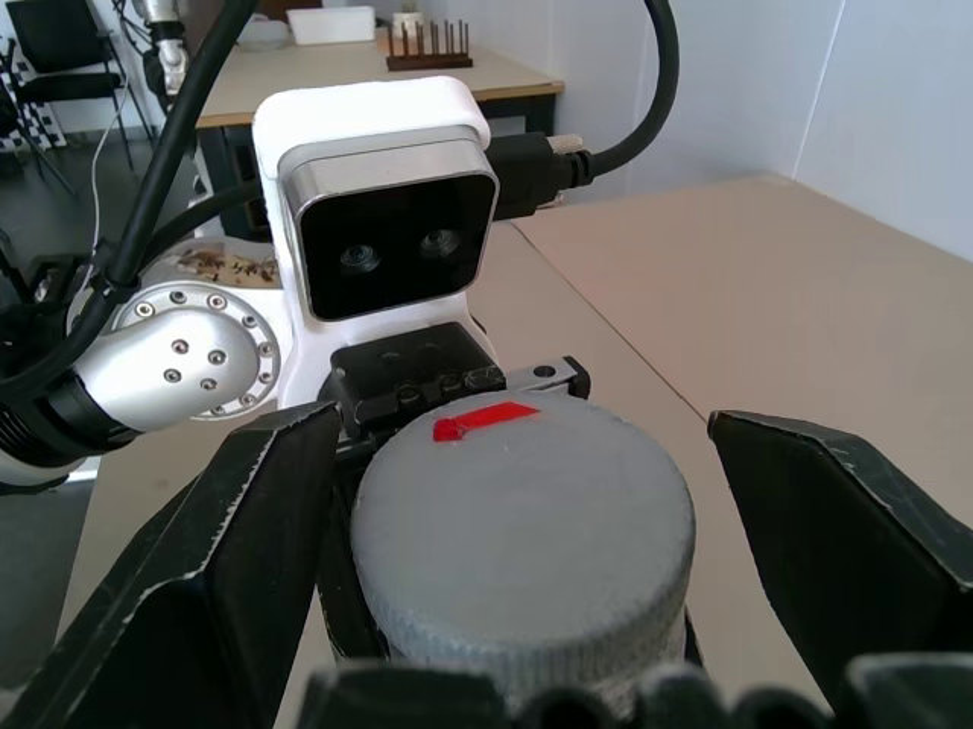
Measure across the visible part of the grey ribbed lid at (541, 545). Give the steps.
Physical size ≈ 4.5 cm
Opposite edges: (352, 527), (692, 561)
Size in the image = √((692 − 352)² + (561 − 527)²) = 342 px
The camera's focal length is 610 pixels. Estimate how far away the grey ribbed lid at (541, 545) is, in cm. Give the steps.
Distance from the camera = focal length × physical size ÷ size in the image = 610 × 4.5 ÷ 342 = 8.0 cm
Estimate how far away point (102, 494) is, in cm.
36.6
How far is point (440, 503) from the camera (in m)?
0.083
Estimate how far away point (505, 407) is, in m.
0.106
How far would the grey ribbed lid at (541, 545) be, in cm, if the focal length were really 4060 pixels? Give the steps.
Distance from the camera = focal length × physical size ÷ size in the image = 4060 × 4.5 ÷ 342 = 53.4 cm
